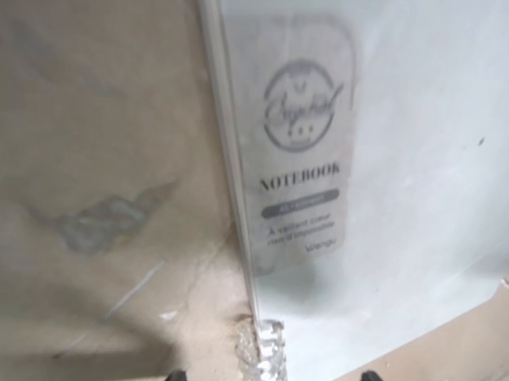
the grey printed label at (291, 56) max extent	6.0 cm
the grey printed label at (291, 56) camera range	5.9 cm
